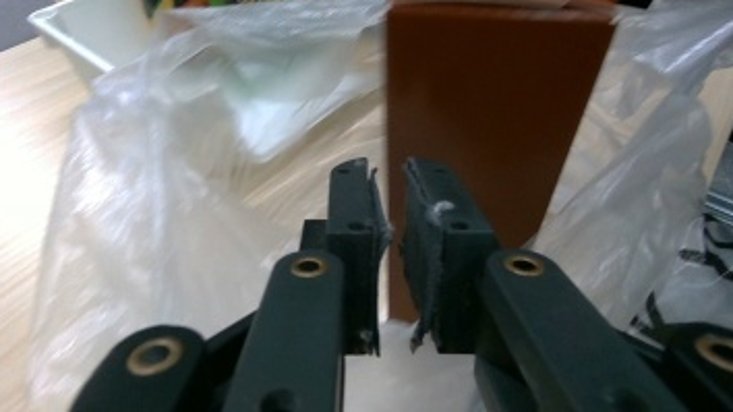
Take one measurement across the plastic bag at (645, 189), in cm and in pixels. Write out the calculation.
Real size ≈ 13.9 cm
Edge pixels: (636, 312), (661, 1)
Apparent size = √((661 − 636)² + (312 − 1)²) = 312 px
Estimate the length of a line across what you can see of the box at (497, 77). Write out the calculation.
Real size ≈ 4.7 cm
Edge pixels: (387, 61), (590, 92)
Apparent size = √((590 − 387)² + (92 − 61)²) = 205 px
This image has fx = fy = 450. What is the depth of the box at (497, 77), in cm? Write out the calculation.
Distance = focal length × real size / apparent size = 450 × 4.7 / 205 = 10.3 cm
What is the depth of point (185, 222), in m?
0.164
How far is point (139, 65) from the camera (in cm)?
18.6
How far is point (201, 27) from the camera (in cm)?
19.2
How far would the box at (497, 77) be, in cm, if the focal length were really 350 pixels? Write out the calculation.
Distance = focal length × real size / apparent size = 350 × 4.7 / 205 = 8.0 cm
